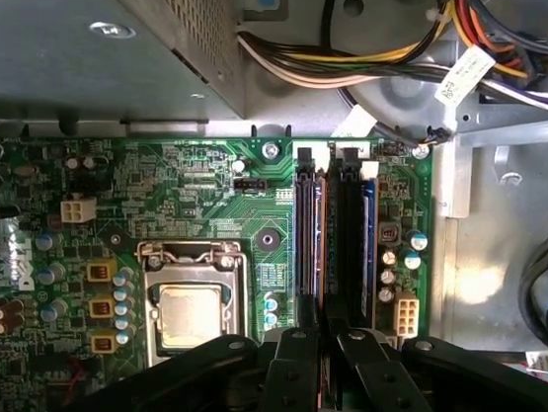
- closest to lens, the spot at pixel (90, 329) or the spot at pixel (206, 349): the spot at pixel (206, 349)
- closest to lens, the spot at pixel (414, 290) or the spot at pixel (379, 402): the spot at pixel (379, 402)
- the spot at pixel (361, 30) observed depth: 18.9 cm
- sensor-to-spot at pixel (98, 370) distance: 20.3 cm
